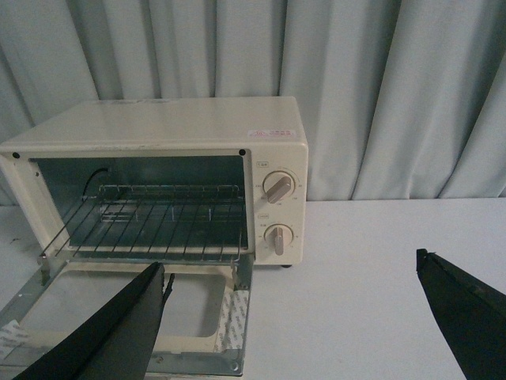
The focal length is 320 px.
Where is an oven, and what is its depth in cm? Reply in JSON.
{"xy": [190, 185], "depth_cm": 51.5}
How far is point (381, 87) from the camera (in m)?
0.456
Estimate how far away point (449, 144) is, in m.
0.514
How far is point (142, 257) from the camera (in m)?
0.404
